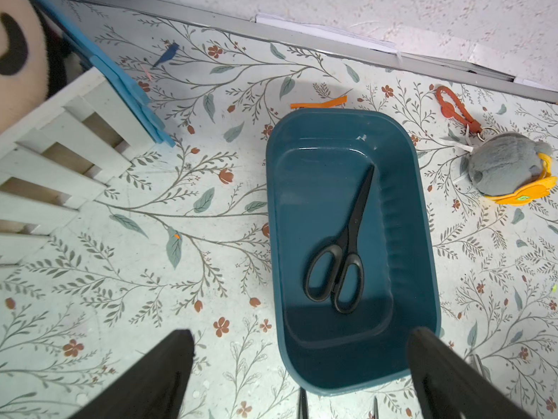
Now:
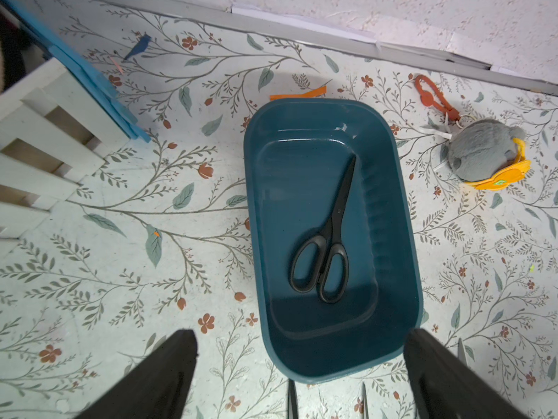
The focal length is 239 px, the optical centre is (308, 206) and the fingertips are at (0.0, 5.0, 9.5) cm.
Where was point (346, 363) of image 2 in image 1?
[359, 377]
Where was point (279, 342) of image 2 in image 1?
[293, 350]
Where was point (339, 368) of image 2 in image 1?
[353, 382]
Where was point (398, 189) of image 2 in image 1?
[418, 201]
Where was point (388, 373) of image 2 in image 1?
[401, 389]
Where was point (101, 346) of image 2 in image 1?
[121, 343]
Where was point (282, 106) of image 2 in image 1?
[304, 116]
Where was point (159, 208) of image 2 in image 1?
[180, 211]
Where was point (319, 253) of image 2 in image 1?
[335, 262]
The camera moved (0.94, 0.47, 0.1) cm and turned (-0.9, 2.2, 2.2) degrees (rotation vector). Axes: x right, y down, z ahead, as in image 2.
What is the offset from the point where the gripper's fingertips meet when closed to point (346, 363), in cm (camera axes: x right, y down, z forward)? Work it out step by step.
In image 1: (359, 377)
Lens distortion: small
Without the rotation = (359, 377) rotated by (0.9, -2.2, -2.2) degrees = (355, 368)
Parallax in x = 355 − 346 = 9 px, too small to triangulate
Depth ≈ 22.3 cm
Right of the camera ≈ 3.6 cm
Down from the camera ≈ 13.8 cm
From the fingertips = (right, down, depth) − fingertips = (3.6, 13.8, 22.3) − (0.0, 5.0, 9.5) = (3.6, 8.8, 12.8) cm
Would closing now pinch that exact spot? no
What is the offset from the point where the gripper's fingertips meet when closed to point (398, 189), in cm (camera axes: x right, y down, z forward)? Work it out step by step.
In image 1: (418, 201)
Lens distortion: small
Without the rotation = (418, 201) rotated by (0.9, -2.2, -2.2) degrees = (407, 193)
Parallax in x = 407 − 398 = 9 px, too small to triangulate
Depth ≈ 26.4 cm
Right of the camera ≈ 10.1 cm
Down from the camera ≈ -1.8 cm
From the fingertips = (right, down, depth) − fingertips = (10.1, -1.8, 26.4) − (0.0, 5.0, 9.5) = (10.1, -6.8, 16.9) cm
Would closing now pinch that exact spot? no
